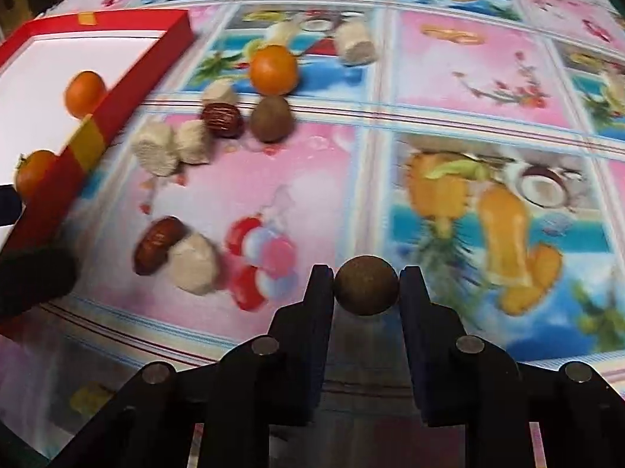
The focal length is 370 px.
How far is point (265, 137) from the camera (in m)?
0.188
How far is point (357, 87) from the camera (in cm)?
22.7
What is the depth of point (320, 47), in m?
0.253
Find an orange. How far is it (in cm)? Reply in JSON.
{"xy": [273, 69], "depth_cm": 20.2}
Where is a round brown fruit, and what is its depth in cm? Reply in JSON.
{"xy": [365, 283], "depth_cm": 12.2}
